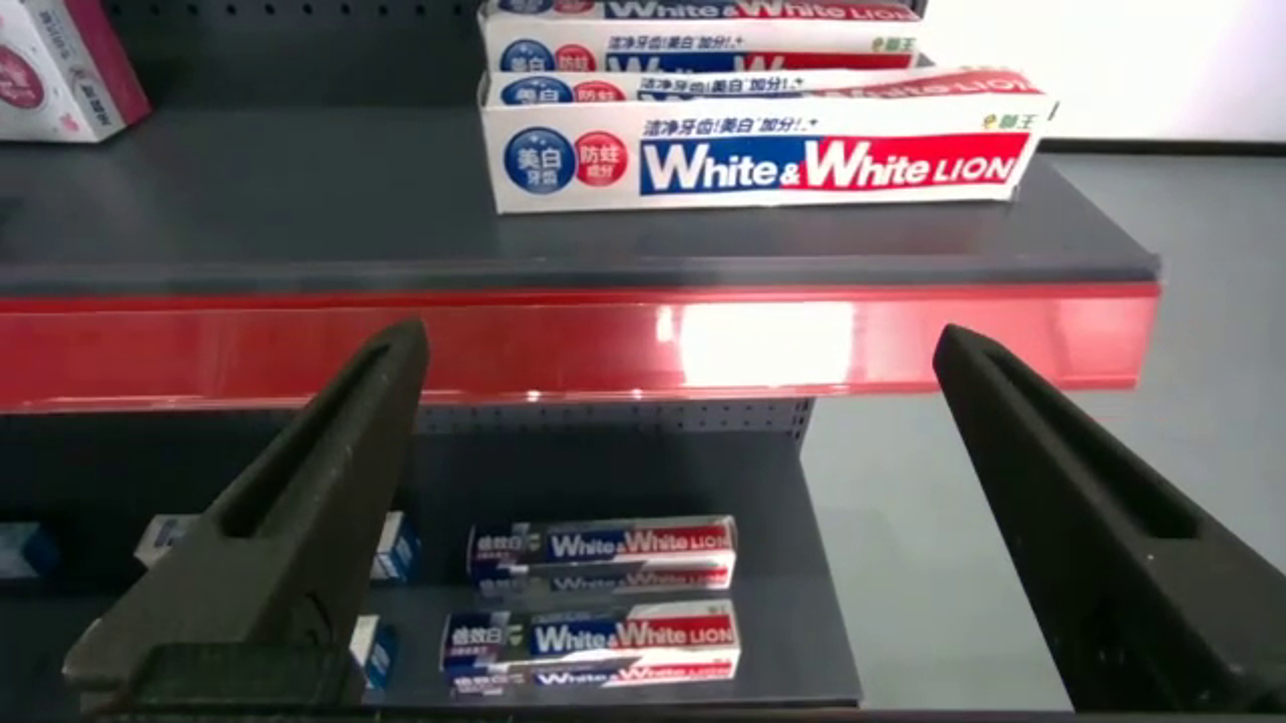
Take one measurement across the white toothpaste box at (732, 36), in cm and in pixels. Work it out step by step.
Actual size ≈ 20.8 cm
Edges: (485, 36), (917, 36)
Apparent size = 917 - 485 = 432 px
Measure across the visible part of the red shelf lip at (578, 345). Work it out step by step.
Actual size ≈ 4.0 cm
Edges: (578, 292), (580, 400)
Apparent size = sqrt((580 - 578)^2 + (400 - 292)^2) = 108 px
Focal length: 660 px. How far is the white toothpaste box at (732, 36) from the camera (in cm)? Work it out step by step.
Depth = focal length * actual size / apparent size = 660 * 20.8 / 432 = 31.8 cm
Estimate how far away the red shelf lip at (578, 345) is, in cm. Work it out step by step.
Depth = focal length * actual size / apparent size = 660 * 4.0 / 108 = 24.4 cm
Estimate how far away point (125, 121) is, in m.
0.320
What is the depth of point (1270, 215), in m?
2.072
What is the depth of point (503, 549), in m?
0.565
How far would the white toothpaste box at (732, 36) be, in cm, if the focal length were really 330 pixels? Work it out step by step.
Depth = focal length * actual size / apparent size = 330 * 20.8 / 432 = 15.9 cm
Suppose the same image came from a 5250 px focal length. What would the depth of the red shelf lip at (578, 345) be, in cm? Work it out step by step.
Depth = focal length * actual size / apparent size = 5250 * 4.0 / 108 = 194.4 cm
